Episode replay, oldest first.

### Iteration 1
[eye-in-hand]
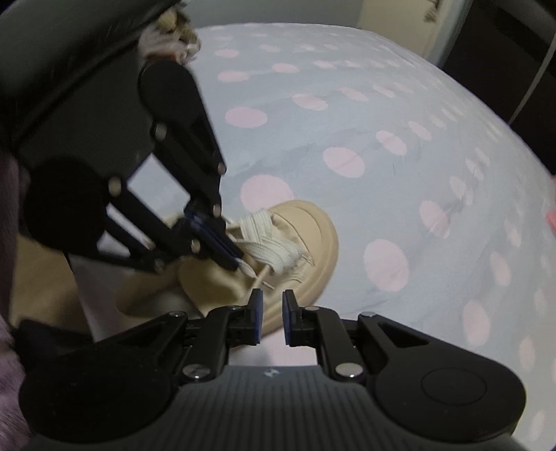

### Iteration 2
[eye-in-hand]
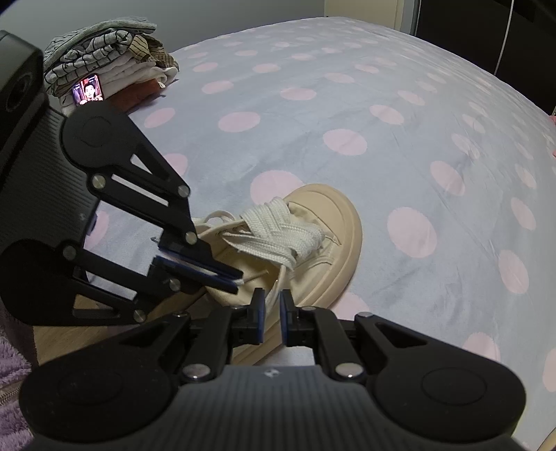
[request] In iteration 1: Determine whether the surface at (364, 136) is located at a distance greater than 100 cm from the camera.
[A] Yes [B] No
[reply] B
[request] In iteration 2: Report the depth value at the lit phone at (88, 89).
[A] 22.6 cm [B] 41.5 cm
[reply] B
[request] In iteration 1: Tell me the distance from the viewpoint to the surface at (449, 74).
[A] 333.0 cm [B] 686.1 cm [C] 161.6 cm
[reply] C
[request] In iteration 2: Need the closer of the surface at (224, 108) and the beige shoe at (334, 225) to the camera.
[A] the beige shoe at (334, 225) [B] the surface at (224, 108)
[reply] A
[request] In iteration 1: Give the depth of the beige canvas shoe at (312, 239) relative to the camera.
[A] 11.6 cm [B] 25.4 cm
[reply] B
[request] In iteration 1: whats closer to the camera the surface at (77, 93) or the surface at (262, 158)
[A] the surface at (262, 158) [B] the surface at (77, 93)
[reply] B
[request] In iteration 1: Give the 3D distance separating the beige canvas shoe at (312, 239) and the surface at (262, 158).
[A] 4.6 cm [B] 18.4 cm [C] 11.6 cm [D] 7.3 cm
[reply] B
